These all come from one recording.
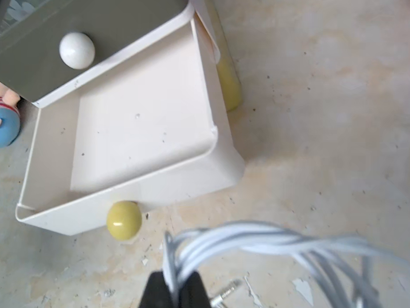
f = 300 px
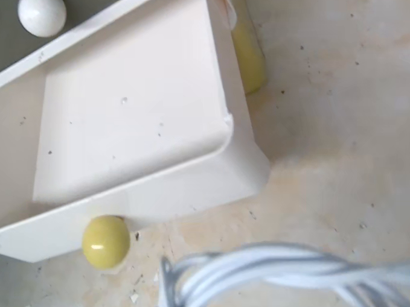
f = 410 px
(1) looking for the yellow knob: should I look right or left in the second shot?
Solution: Left
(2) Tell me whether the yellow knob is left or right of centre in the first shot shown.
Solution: Left
